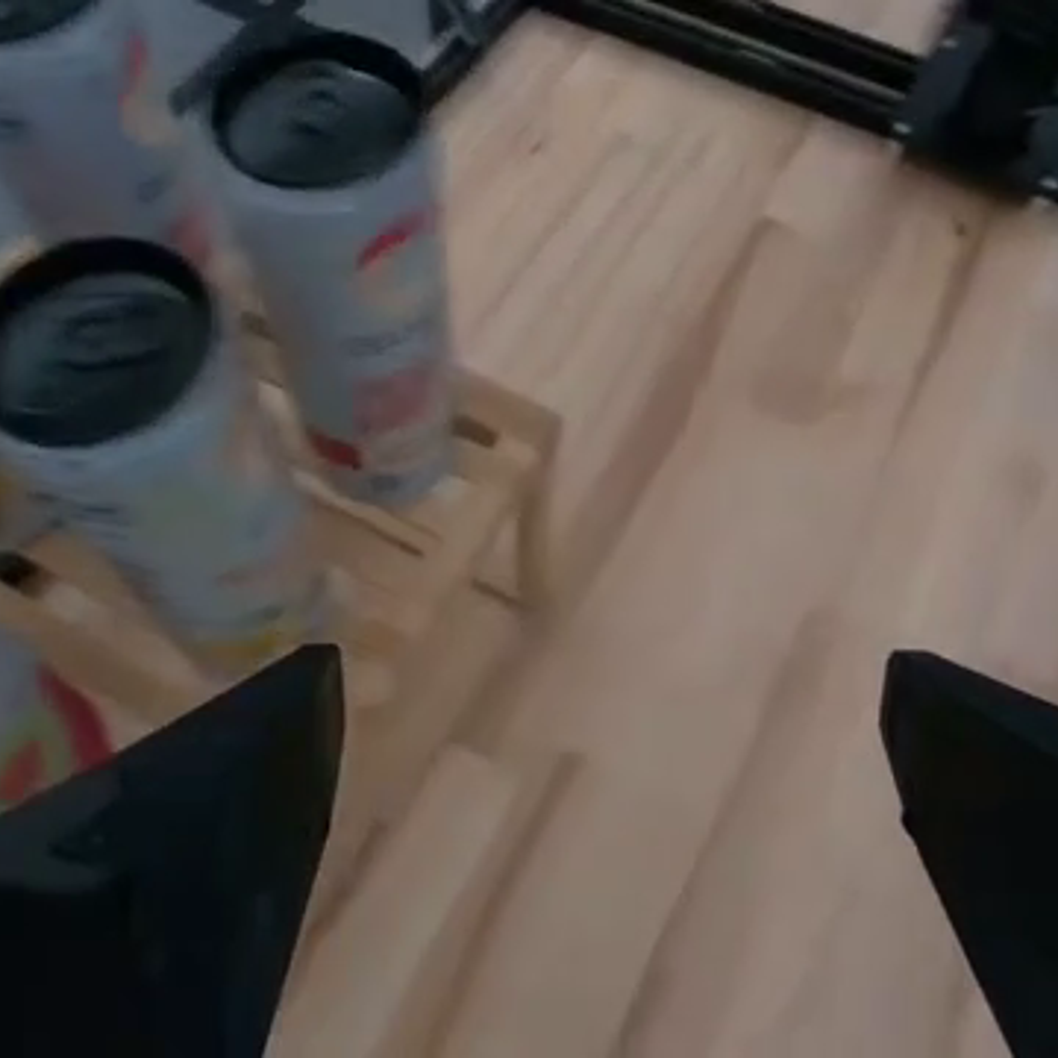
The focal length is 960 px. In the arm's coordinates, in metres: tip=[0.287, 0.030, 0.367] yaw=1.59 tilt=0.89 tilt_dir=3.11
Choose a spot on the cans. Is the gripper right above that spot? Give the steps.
Cans: at (145, 442)
Spot straight below the gripper: (520, 1006)
Error right in the picture ≈ -0.089 m
Error up in the picture ≈ 0.077 m
Picture right, in the arm's axes = (cos(yaw), sin(yaw)) = (cos(1.59), sin(1.59)) = (-0.019, 1.000)
Picture up, in the arm's axes = (-sin(yaw), cos(yaw)) = (-1.000, -0.019)
Move = error right × picture right + error up × picture up = -0.089 × (-0.019, 1.000) + 0.077 × (-1.000, -0.019) = (-0.075, -0.090) m
Target = tip + move = (0.287, 0.030) + (-0.075, -0.090) = (0.212, -0.060) m
Distance to move = √((-0.075)² + (-0.090)²) = 0.117 m
Lined up (within 0.02 m)? 0.117 ≥ 0.02, so no
